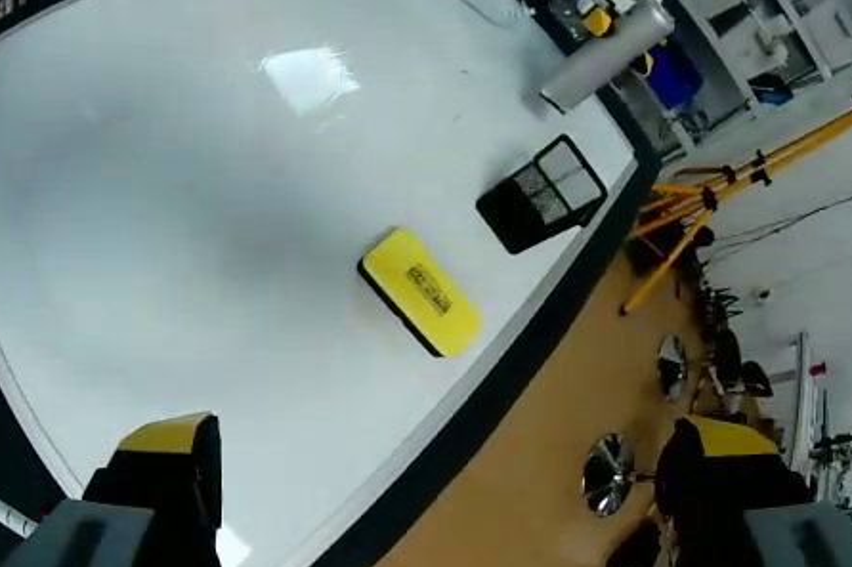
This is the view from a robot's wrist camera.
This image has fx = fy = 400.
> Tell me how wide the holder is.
Roughly 7.1 cm.
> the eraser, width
Roughly 5.3 cm.
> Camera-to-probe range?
Roughly 39.5 cm.
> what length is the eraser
Roughly 11.5 cm.
